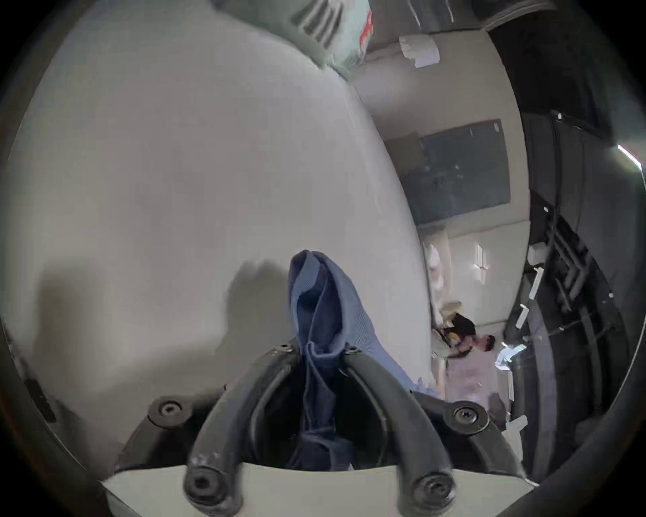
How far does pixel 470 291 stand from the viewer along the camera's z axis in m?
3.635

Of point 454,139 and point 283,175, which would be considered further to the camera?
point 454,139

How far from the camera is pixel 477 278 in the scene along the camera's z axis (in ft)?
11.015

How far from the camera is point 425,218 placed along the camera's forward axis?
2.963 metres

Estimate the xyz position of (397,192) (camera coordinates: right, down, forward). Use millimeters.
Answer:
(392, -351, 923)

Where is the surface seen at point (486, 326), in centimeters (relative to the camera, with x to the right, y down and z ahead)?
(508.5, 214.7, 431.1)

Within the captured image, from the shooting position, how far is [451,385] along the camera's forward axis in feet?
16.488

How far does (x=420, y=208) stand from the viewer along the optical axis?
2.868m

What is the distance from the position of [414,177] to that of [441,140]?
2.361 ft

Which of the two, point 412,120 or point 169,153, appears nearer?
point 169,153

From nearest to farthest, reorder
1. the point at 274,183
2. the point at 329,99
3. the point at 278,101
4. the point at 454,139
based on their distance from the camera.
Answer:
the point at 274,183, the point at 278,101, the point at 329,99, the point at 454,139

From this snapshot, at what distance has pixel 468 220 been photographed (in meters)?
2.675

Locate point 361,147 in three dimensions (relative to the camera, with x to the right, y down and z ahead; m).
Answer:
(0.106, -0.311, 0.471)

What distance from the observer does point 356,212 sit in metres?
0.314

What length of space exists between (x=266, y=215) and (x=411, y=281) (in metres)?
0.692

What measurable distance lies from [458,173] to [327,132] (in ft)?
9.933

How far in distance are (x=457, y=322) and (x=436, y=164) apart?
86.67 inches

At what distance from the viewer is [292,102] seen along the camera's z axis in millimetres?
209

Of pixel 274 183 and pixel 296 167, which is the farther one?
pixel 296 167

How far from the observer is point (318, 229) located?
203 mm

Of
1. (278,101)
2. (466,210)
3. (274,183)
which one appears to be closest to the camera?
(274,183)

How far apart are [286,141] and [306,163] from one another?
3.7 centimetres

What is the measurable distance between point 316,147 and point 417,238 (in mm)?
1363
